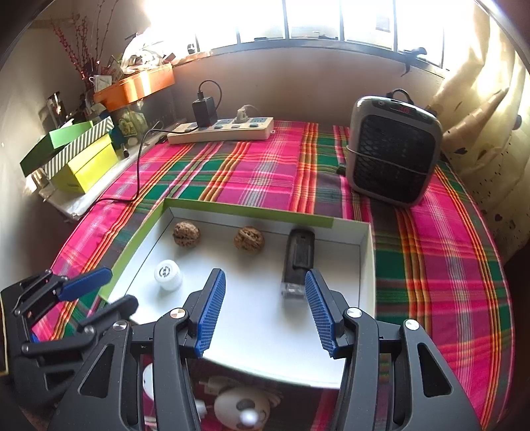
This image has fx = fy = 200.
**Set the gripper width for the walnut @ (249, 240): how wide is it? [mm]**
About 29mm.

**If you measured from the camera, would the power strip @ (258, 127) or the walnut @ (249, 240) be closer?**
The walnut is closest.

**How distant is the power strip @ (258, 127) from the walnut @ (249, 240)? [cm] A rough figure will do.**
Roughly 28cm in a straight line.

